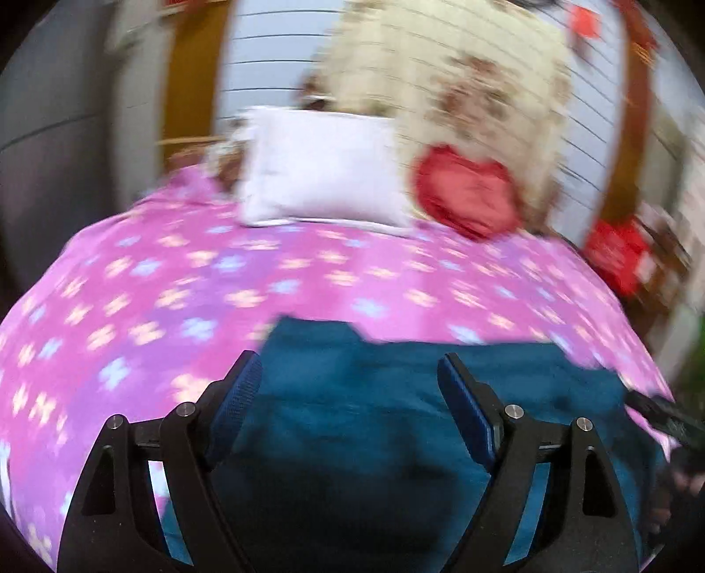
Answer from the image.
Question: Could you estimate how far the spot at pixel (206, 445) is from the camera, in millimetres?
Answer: about 59 mm

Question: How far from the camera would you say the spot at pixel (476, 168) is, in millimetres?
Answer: about 846 mm

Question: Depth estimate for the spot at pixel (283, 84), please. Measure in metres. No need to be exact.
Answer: about 0.81 m

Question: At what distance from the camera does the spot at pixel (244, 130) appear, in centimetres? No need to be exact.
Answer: about 71 cm

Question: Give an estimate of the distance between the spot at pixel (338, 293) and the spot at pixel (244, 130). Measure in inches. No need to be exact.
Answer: about 26 in

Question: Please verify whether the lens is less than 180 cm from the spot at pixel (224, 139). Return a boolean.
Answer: true

